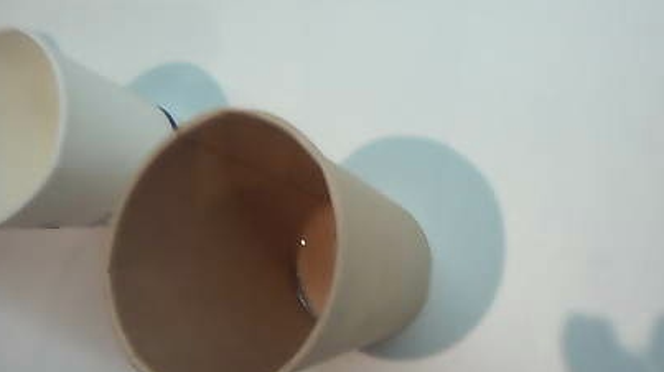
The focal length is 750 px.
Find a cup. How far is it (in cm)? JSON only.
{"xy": [261, 264], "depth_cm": 26.4}
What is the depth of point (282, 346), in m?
0.239
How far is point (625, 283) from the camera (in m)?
0.233
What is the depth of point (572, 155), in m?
0.249
